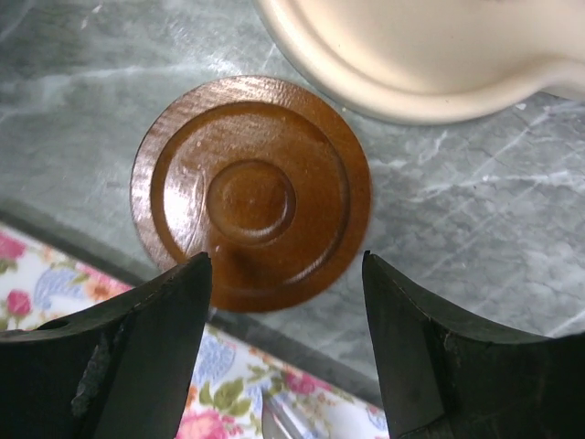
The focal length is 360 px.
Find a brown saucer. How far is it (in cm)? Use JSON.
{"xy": [250, 173], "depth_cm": 16.6}
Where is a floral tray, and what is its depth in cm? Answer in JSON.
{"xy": [46, 285], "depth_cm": 17.5}
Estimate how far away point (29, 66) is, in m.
0.156
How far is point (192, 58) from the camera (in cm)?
15.9
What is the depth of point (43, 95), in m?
0.159
